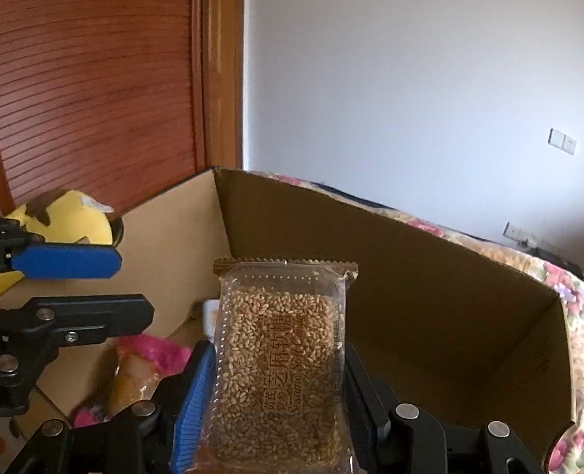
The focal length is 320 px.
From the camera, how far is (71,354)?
174 mm

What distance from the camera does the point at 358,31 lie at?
57.84 inches

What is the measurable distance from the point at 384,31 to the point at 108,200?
1.551 m

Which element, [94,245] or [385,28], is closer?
[94,245]

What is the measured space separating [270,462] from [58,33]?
2.882 ft

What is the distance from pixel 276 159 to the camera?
2112 millimetres

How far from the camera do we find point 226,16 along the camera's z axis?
156.4cm

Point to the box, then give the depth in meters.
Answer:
(413,275), 0.229 meters

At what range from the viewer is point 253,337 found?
10.6cm

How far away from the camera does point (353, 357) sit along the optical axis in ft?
0.326

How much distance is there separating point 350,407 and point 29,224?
2.187 feet

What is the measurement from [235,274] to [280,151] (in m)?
2.023

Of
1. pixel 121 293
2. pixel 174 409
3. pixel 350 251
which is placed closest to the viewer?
pixel 174 409

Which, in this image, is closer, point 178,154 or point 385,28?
point 178,154

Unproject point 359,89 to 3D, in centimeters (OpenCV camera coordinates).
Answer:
(38.3, -83.4, 163.6)

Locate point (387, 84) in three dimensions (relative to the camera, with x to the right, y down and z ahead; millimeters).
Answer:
(525, -838, 1547)

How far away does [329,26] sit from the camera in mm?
1521

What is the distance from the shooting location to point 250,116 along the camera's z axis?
2.044 metres
